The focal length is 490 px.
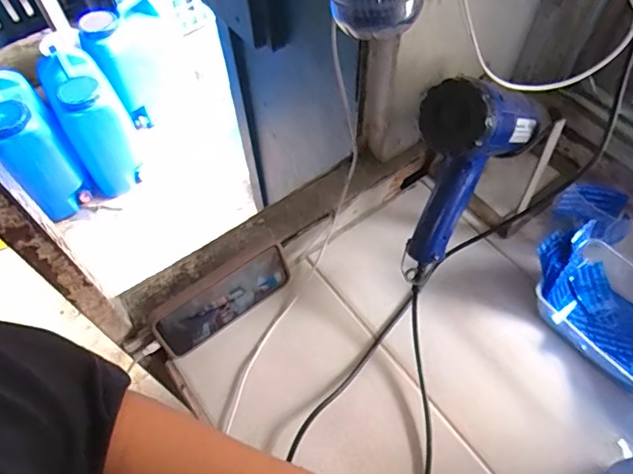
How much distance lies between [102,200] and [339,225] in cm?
131.3

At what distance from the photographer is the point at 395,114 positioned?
0.584 meters

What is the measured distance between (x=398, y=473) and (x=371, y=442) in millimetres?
39

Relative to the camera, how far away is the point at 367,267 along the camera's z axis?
0.625 metres

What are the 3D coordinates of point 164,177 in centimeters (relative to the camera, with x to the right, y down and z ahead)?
(-61.8, -24.4, 201.5)

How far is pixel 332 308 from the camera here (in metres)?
0.596

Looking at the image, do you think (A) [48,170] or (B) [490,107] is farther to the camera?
(A) [48,170]

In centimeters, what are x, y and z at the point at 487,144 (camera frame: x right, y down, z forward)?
(15.8, -8.6, 45.3)

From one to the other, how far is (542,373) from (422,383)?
0.453 ft

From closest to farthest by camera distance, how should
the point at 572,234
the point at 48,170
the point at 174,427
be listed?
the point at 174,427 → the point at 572,234 → the point at 48,170

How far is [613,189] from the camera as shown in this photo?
0.622 metres

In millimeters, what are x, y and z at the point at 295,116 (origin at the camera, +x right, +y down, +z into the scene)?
(-34, -200, 814)

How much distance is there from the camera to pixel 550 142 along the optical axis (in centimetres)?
52.7

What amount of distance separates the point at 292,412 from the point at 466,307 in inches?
9.12

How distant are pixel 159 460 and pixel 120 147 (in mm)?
1392

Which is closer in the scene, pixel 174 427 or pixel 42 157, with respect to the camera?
pixel 174 427

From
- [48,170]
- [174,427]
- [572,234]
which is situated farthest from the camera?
[48,170]

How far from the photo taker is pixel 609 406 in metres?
0.537

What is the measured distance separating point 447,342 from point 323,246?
19.1 centimetres

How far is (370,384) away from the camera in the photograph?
0.544 meters

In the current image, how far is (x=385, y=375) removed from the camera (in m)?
0.551

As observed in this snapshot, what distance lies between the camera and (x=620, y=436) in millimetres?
518

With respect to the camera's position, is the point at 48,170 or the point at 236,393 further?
the point at 48,170
